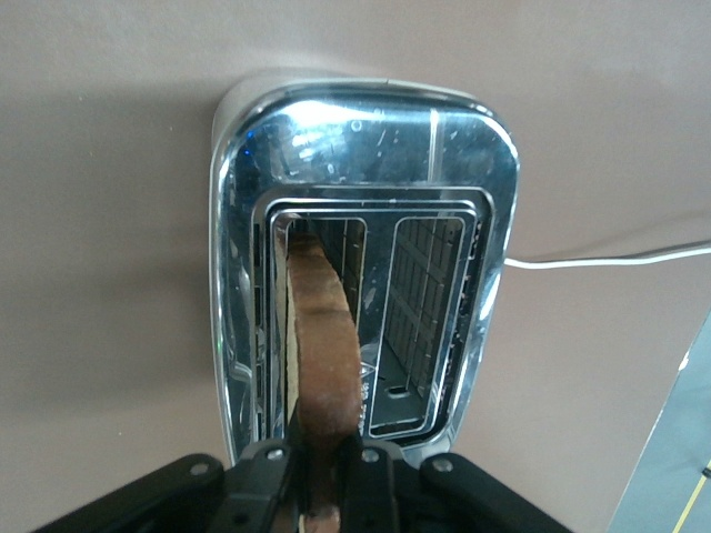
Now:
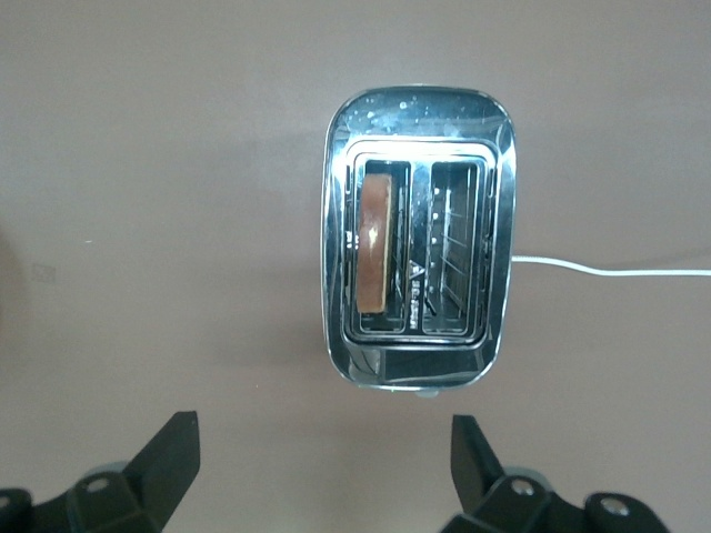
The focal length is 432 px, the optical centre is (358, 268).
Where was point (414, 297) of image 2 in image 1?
[362, 401]
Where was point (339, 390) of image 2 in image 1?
hidden
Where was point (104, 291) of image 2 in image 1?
out of view
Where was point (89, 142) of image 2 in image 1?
out of view
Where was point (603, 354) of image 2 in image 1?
[521, 345]
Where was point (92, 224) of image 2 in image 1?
out of view
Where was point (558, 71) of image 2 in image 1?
[519, 19]
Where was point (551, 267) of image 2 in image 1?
hidden
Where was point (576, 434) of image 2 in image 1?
[486, 418]
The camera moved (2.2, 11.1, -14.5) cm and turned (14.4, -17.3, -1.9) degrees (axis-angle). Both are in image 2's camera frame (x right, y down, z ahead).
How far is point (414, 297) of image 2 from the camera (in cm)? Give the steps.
Same point in image 1: (362, 401)
Lens distortion: small
With the camera's turn undone = (362, 401) rotated by (-14.4, 17.3, 1.9) degrees = (499, 547)
Disparity in y = 547 - 297 = 250 px
Pixels from centre = 547 - 268 = 279 px
Depth = (focal length · move down - pixels from centre · move ahead) / disparity = (432 · 11.1 - 279 · (-14.5)) / 250 = (4795.2 - (-4045.5)) / 250 = 8840.7 / 250 = 35.4 cm
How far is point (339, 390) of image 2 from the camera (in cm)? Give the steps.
Same point in image 1: hidden, so can't triangulate
Estimated depth ≈ 56.4 cm
